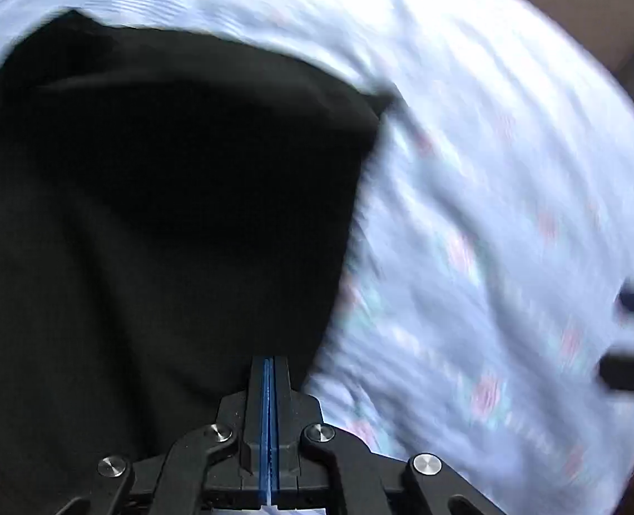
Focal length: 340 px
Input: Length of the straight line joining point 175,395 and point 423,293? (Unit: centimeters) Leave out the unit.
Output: 11.1
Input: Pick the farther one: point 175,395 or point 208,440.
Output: point 175,395
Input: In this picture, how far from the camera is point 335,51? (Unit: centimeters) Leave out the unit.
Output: 17.1
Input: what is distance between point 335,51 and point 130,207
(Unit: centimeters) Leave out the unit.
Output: 13.9
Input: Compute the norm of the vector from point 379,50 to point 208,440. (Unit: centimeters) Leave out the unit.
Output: 20.4
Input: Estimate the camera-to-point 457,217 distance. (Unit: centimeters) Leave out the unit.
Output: 15.4
